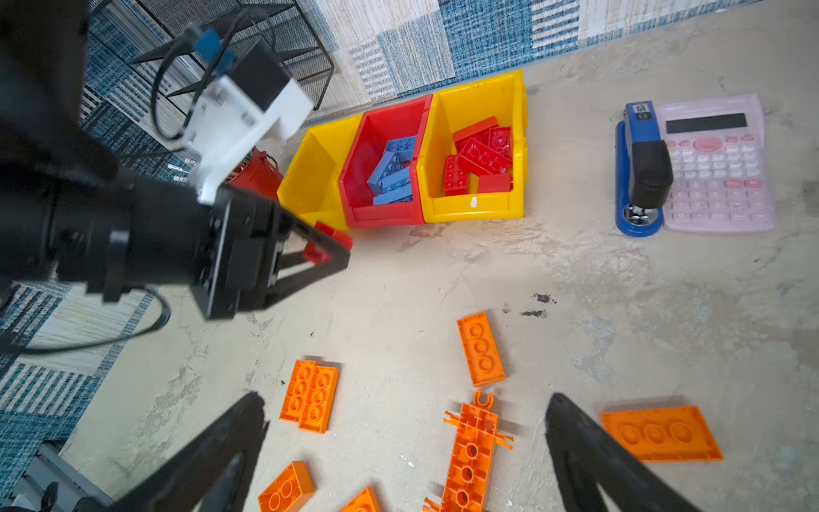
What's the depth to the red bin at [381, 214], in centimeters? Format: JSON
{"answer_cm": 39.8}
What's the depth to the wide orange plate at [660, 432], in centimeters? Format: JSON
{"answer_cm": 21.2}
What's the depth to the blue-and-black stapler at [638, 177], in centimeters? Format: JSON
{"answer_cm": 25.9}
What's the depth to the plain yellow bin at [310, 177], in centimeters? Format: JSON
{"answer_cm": 50.8}
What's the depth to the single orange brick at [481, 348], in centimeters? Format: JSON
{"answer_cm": 29.2}
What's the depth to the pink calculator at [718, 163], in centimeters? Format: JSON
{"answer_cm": 27.9}
